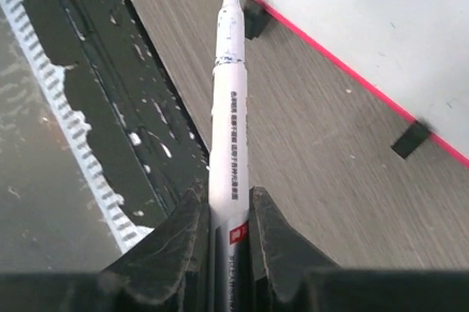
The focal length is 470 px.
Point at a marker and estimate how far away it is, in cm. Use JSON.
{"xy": [228, 160], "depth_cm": 12.0}
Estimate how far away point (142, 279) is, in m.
0.08
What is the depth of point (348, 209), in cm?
35.7
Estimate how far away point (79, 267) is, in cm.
47.0
